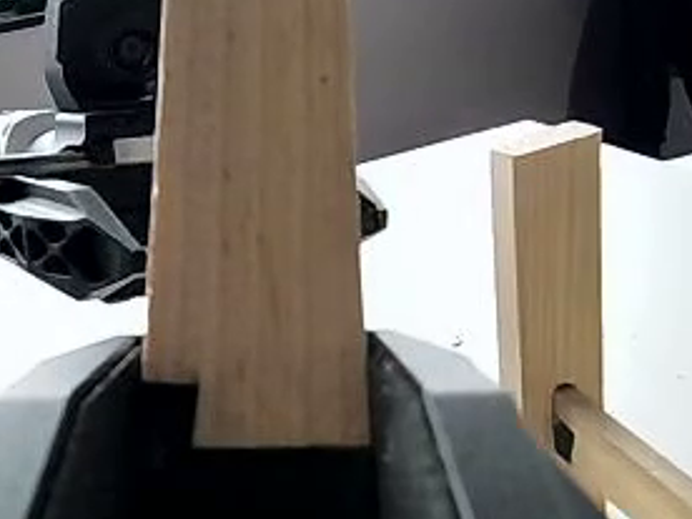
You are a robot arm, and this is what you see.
Along the optical axis, pixel column 309, row 6 is offset behind pixel column 590, row 512 by 2 in.
In the comparison between pixel column 480, row 432 and pixel column 214, row 241, the closer to the camera is pixel column 480, row 432.
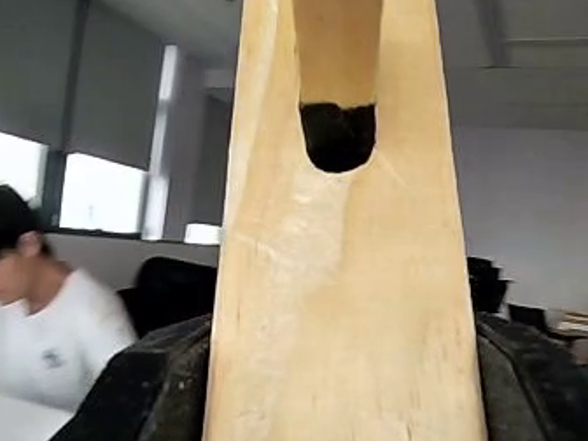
In the comparison between pixel column 30, row 300 and pixel column 408, row 240, the closer to the camera is pixel column 408, row 240.
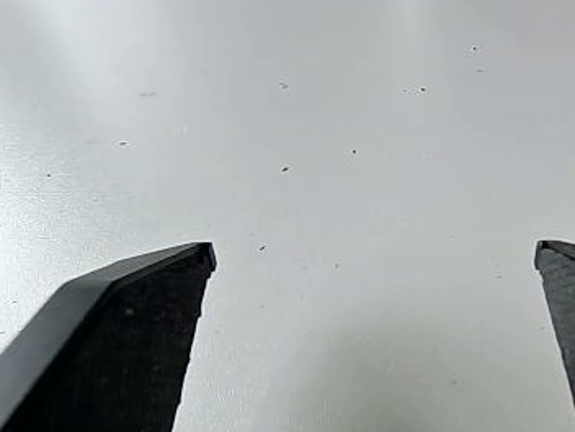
In the comparison between pixel column 432, row 229 and pixel column 131, row 324, the closer to the camera is pixel column 131, row 324.
